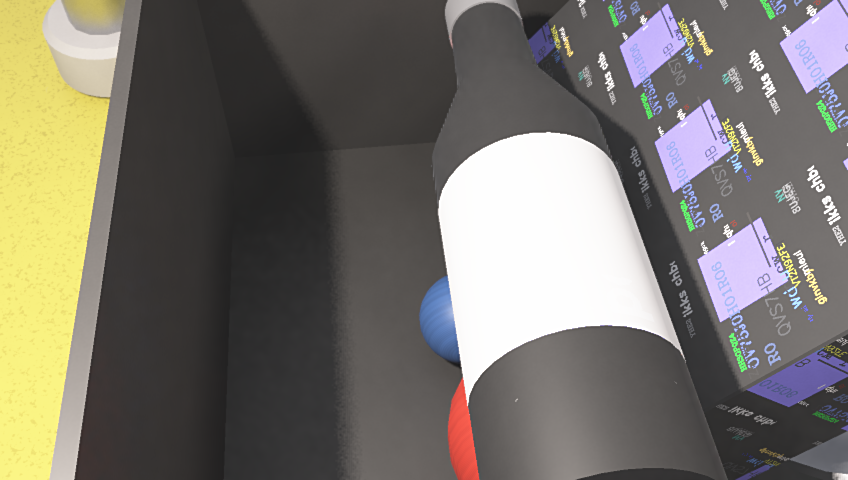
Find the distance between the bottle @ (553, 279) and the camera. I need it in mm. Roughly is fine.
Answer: about 240 mm
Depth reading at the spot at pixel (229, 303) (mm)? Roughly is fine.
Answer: about 426 mm
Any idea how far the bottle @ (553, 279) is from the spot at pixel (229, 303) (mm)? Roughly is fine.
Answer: about 223 mm
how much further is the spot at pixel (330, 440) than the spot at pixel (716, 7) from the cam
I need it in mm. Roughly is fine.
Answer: about 57 mm
